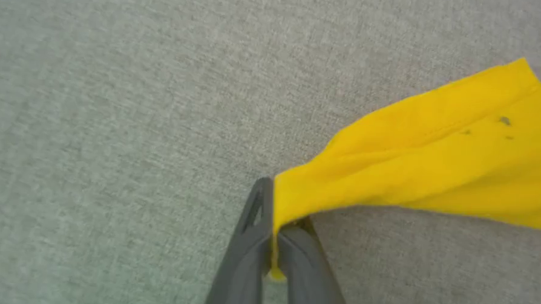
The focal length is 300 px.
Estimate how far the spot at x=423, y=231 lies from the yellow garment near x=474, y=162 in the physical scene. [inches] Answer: 1.1 inches
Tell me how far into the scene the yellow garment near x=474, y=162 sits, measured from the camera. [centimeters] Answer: 9.3 centimeters
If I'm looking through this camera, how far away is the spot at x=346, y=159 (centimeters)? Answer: 9.5 centimeters
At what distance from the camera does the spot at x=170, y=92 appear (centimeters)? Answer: 10.4 centimeters
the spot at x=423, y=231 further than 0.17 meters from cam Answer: No
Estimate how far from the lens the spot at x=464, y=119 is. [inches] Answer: 4.1 inches
